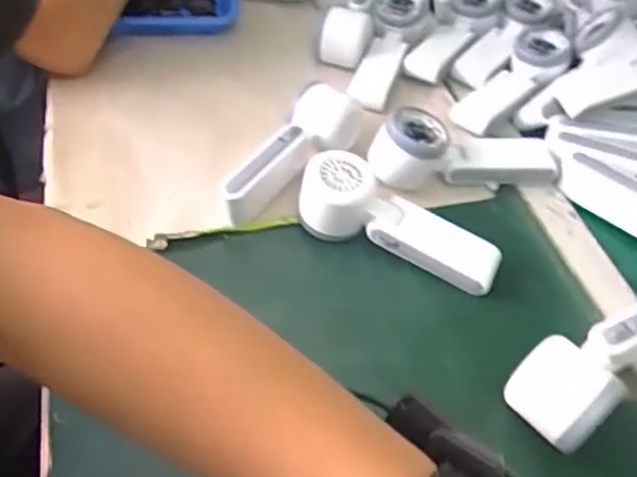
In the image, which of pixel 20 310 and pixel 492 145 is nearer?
pixel 20 310

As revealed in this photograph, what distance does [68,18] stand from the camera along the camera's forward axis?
0.816 m

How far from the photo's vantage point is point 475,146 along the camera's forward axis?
590 millimetres

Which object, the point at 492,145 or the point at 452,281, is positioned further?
the point at 492,145

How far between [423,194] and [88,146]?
0.327m

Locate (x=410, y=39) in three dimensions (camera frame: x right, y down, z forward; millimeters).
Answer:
(106, -229, 720)

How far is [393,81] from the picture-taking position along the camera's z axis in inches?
27.87

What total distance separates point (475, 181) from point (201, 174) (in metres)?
0.259

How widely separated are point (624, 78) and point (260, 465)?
554mm

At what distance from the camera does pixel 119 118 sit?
628 millimetres

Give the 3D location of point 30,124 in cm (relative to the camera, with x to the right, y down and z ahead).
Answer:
(-37.2, -14.8, 80.7)

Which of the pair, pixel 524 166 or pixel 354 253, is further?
pixel 524 166

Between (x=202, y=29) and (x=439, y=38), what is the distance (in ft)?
0.912

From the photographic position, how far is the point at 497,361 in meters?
0.468

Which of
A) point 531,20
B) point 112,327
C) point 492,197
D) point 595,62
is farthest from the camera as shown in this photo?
point 531,20

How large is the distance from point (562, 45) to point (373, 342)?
0.417m

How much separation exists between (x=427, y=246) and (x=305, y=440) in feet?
0.970

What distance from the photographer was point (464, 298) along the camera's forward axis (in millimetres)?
502

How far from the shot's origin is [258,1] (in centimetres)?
82.7

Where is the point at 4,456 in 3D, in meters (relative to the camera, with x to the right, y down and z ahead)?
(-0.306, 0.212, 0.609)

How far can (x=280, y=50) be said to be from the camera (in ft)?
2.451

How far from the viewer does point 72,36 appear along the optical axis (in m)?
0.832

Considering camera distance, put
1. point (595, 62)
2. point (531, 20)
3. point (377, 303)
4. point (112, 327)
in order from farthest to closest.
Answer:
1. point (531, 20)
2. point (595, 62)
3. point (377, 303)
4. point (112, 327)
